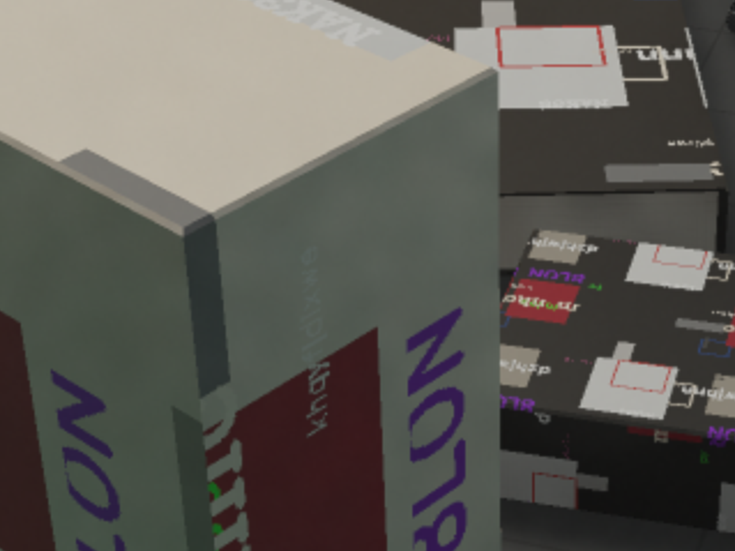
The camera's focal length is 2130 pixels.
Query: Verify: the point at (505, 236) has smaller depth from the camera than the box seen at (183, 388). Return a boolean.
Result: False
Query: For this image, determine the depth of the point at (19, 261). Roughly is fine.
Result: I'd estimate 13 inches.
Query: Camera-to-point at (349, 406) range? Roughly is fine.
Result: Estimated at 13 inches.
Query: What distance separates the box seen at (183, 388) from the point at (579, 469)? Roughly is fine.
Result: Approximately 8 inches.
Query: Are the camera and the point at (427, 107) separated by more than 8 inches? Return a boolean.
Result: True
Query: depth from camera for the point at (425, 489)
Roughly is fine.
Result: 14 inches from the camera.
